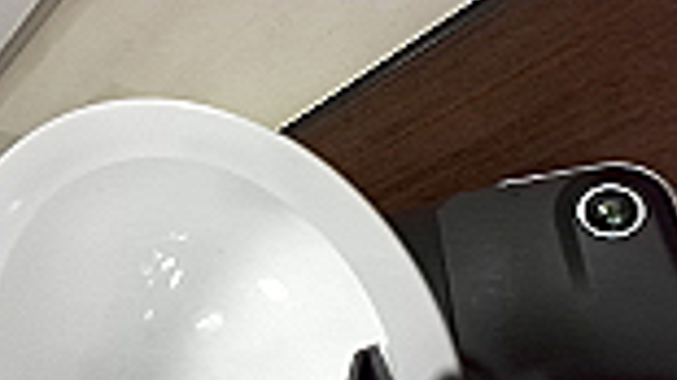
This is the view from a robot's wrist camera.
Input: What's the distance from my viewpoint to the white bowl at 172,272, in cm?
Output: I'd estimate 17.2 cm.
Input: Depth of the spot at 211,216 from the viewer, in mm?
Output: 161 mm or so.
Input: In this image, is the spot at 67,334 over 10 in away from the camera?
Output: no
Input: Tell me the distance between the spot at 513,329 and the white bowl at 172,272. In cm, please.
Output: Somewhere around 36.6 cm.
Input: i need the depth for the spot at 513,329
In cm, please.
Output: Its depth is about 41.0 cm.
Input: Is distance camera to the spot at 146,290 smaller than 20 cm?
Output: yes
